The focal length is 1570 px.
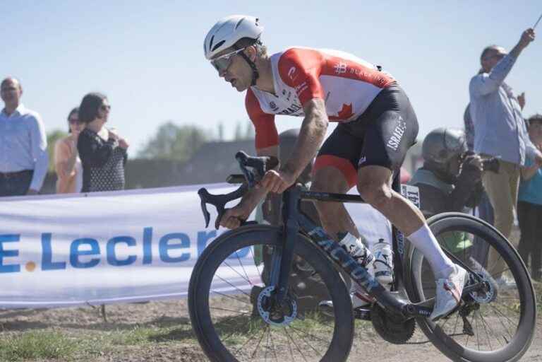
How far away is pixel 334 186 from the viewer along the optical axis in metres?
9.66

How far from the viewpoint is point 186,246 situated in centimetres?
1542

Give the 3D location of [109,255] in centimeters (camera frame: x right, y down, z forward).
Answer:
(-154, 71, 1498)

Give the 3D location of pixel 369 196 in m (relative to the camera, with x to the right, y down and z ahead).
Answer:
(0.57, 0.09, 9.05)

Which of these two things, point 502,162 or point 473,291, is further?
point 502,162

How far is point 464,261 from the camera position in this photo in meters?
10.3

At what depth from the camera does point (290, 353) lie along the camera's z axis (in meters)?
9.96

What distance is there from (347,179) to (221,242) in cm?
178

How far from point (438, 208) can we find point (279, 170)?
22.8 feet

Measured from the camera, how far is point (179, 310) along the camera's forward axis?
1570 centimetres

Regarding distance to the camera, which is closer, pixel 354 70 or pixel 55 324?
pixel 354 70

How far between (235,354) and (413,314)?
47.5 inches

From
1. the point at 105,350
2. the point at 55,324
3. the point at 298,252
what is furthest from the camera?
the point at 55,324

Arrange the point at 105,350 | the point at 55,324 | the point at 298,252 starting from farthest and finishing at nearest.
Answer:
the point at 55,324 → the point at 105,350 → the point at 298,252

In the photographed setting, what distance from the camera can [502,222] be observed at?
1628 cm

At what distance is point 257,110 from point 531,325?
2355 mm

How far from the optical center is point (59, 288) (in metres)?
14.7

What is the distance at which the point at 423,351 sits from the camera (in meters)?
11.2

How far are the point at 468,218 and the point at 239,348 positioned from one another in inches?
87.5

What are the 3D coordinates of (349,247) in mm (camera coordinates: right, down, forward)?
(467, 392, 9320)

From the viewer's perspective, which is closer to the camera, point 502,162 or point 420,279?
point 420,279

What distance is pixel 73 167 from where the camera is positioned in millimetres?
18687

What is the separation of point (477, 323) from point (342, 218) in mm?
1266
